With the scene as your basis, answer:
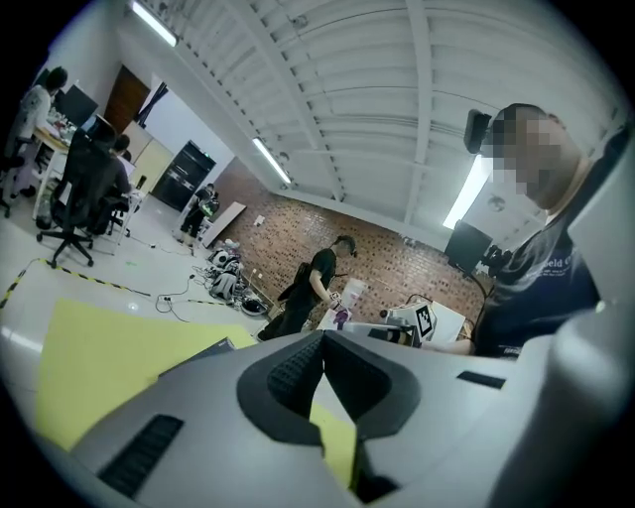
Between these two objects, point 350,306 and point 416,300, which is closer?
point 416,300

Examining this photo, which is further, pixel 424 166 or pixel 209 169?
pixel 209 169

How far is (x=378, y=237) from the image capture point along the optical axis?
2.70 meters

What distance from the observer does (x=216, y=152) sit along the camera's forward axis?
5800 millimetres

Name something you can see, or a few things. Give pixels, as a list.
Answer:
- dark blue softcover book (203, 351)

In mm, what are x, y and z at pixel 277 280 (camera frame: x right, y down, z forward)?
(-934, 549, 3165)

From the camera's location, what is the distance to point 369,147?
1792mm

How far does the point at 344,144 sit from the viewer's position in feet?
6.45

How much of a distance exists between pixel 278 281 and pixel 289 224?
1.39 meters

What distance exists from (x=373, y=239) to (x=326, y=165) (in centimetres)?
160.9

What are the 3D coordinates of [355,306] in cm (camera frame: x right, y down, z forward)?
(59.7, 86.5, 243.1)

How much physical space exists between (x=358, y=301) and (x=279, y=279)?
67.39 inches

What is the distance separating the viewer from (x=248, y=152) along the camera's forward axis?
299.9 centimetres

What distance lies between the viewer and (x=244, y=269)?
361.5 centimetres

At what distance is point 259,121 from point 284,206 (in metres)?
2.11

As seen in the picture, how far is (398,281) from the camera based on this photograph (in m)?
2.31

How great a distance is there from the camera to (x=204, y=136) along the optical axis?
492.9cm

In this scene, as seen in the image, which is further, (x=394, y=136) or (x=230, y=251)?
(x=230, y=251)
